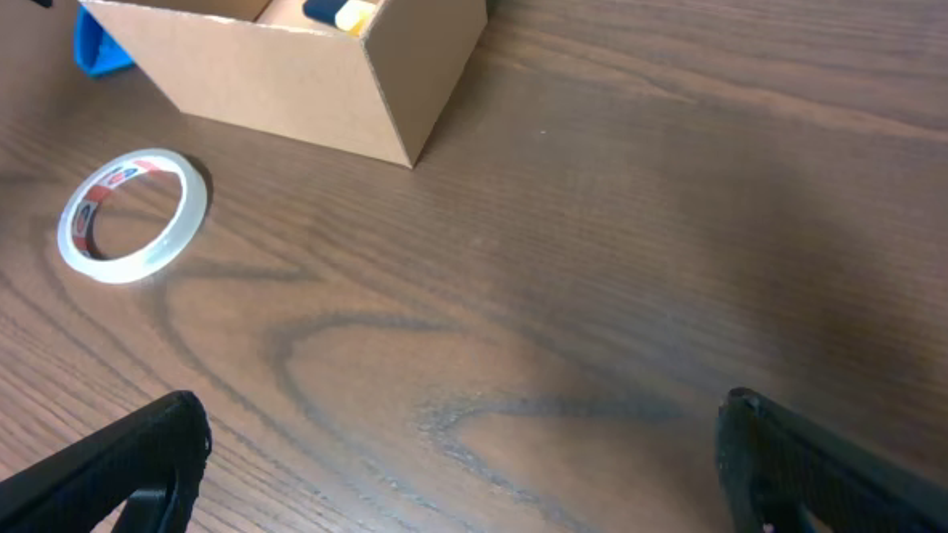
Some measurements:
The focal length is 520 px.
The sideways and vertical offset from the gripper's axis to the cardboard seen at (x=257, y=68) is 4.4 inches left and 1.6 inches up.
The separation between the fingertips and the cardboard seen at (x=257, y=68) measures 10.0 inches.
